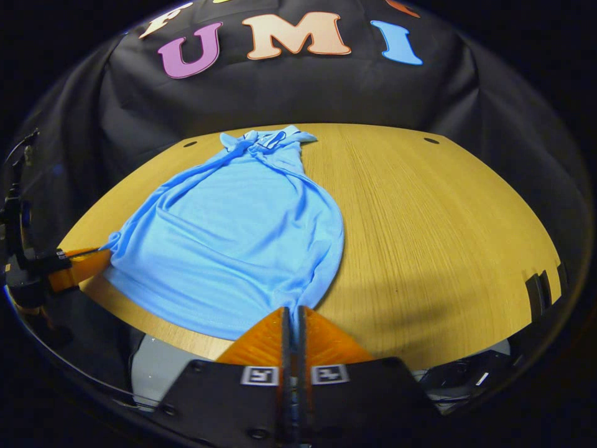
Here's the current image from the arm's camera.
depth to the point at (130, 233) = 22.4 cm
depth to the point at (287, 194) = 27.6 cm
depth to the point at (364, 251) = 19.3 cm
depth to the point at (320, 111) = 61.4 cm
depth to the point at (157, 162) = 51.1 cm
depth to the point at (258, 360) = 7.3 cm
